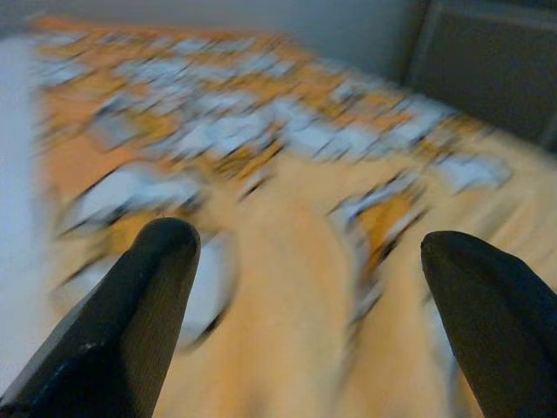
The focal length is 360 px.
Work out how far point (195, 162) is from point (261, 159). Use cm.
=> 9.1 centimeters
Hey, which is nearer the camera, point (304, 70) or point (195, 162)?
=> point (195, 162)
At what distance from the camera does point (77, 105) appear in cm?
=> 58.7 centimeters
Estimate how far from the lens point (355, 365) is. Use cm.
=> 25.2 centimeters
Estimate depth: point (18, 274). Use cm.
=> 29.5 centimeters
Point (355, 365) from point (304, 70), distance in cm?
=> 85.2 centimeters
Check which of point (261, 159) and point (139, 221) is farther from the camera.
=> point (261, 159)
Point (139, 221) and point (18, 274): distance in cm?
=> 10.6 centimeters
